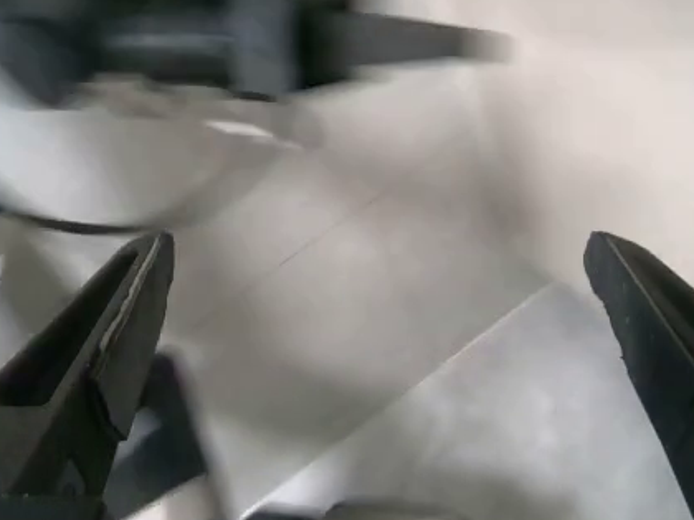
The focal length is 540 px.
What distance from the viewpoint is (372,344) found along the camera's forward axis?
892 mm

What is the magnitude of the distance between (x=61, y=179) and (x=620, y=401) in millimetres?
805

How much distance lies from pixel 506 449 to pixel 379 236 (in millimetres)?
385

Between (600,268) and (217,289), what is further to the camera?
(217,289)

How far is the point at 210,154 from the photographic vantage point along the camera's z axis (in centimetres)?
65.5

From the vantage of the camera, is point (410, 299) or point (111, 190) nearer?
point (111, 190)

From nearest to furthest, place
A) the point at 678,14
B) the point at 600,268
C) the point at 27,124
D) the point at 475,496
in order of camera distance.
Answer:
the point at 600,268
the point at 678,14
the point at 27,124
the point at 475,496

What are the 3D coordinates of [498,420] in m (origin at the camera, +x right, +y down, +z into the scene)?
(0.244, 0.259, 0.873)

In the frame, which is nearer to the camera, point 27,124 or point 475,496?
point 27,124

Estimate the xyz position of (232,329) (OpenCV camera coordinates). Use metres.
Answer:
(-0.167, 0.101, 0.787)

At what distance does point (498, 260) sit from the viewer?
34.95 inches

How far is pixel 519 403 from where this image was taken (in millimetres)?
871

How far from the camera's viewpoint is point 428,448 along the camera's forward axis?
90.0 cm

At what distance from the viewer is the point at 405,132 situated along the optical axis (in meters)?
0.709

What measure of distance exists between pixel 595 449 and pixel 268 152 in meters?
0.613

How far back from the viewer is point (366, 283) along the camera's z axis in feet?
2.726

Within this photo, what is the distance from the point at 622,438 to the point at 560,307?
24.4 cm

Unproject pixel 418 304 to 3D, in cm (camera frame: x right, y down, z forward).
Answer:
(11.8, 7.3, 89.0)

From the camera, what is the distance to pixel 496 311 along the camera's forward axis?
3.126 feet

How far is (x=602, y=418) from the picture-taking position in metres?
0.790

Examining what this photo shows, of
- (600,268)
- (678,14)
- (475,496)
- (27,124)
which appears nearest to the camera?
(600,268)

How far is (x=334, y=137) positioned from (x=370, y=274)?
0.232 metres

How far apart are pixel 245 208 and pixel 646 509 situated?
0.643 m
